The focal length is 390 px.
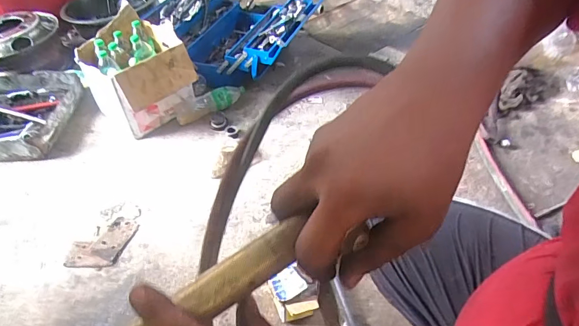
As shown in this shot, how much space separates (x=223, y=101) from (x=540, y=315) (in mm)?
1102

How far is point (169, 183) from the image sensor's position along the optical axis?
1138mm

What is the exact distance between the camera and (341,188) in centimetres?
23.2

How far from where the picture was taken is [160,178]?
1145 mm

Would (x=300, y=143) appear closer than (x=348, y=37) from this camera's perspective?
Yes

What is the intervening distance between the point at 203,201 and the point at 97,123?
1.768ft

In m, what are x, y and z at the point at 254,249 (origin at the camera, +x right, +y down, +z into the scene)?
(-0.025, 0.057, 0.256)

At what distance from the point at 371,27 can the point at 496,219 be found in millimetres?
1449

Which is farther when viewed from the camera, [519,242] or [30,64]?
[30,64]

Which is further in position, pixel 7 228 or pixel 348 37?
pixel 348 37

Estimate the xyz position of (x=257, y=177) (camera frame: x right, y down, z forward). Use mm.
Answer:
(-99, 42, 1126)

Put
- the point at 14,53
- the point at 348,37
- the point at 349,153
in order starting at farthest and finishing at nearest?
the point at 348,37 → the point at 14,53 → the point at 349,153

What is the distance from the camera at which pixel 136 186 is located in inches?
44.11

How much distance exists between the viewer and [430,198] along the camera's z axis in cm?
24.0

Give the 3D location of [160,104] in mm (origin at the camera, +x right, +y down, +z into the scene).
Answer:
(-428, -192, 1241)

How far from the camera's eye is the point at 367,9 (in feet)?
6.339

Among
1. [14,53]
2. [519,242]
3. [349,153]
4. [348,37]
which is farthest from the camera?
[348,37]

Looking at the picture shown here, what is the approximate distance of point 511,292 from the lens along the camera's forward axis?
0.375m

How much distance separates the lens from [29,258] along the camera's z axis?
946 mm

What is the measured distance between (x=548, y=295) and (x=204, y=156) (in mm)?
990

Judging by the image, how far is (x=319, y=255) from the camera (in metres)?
0.241

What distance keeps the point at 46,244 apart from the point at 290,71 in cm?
103.8

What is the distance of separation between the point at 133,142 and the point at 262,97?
1.544 feet
